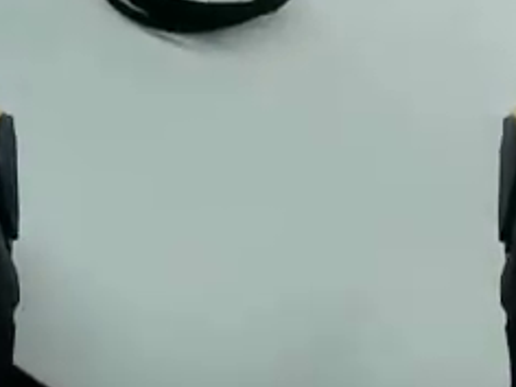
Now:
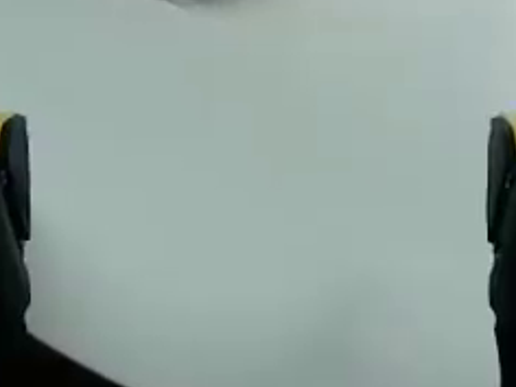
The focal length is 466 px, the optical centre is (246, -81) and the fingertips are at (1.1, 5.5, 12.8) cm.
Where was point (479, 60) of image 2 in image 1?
[490, 84]
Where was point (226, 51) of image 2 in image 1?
[238, 95]
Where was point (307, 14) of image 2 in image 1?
[317, 48]
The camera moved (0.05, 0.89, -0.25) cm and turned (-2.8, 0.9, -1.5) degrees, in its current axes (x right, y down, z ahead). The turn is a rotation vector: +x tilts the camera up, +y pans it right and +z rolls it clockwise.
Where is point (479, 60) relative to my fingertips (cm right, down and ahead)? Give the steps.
Same point in image 1: (490, 84)
Lens distortion: too large to triangulate
Depth by eye ≈ 24.8 cm
Right of the camera ≈ 14.1 cm
Down from the camera ≈ 8.6 cm
Offset = (right, down, depth) − fingertips = (14.1, 8.6, 24.8) − (1.1, 5.5, 12.8) = (13.0, 3.1, 12.0) cm
Between the fingers? no
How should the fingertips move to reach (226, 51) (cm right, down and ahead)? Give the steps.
Same point in image 1: (238, 95)
Lens distortion: too large to triangulate
Depth by eye ≈ 21.3 cm
Right of the camera ≈ -1.0 cm
Down from the camera ≈ 6.2 cm
Offset = (right, down, depth) − fingertips = (-1.0, 6.2, 21.3) − (1.1, 5.5, 12.8) = (-2.1, 0.7, 8.5) cm
Between the fingers? no
